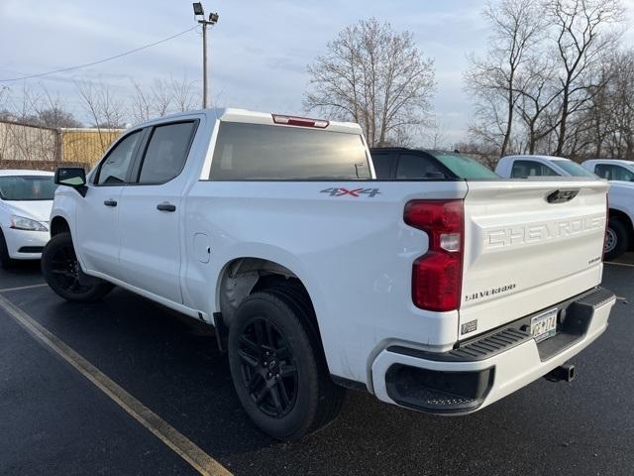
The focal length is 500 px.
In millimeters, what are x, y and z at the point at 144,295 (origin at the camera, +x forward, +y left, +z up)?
(4172, 1431, -471)

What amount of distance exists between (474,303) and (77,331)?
3896mm

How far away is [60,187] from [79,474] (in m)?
3.66

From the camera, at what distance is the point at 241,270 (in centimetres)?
322

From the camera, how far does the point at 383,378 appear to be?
7.48ft

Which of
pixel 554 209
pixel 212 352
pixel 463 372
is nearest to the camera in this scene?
pixel 463 372

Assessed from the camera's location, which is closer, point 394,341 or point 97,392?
point 394,341

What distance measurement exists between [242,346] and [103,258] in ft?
6.92

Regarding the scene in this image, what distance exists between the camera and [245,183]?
3045 mm

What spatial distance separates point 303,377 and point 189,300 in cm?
125

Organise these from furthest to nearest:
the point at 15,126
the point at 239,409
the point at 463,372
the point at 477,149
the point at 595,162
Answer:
the point at 477,149 > the point at 15,126 > the point at 595,162 > the point at 239,409 > the point at 463,372

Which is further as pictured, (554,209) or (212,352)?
(212,352)

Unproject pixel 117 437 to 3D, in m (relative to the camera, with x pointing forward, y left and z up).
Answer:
(2.91, 1.15, -1.15)

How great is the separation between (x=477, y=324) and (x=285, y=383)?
46.4 inches

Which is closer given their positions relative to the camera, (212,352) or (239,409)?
(239,409)

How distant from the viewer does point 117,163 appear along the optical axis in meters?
4.58

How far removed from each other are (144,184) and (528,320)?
2921mm

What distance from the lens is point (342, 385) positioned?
8.23ft

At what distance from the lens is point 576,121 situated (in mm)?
31859

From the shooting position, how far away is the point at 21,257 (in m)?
7.28

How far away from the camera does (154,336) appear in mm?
4664

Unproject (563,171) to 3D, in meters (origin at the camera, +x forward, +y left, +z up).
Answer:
(9.33, -4.56, 1.24)

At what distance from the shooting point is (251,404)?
3029 mm
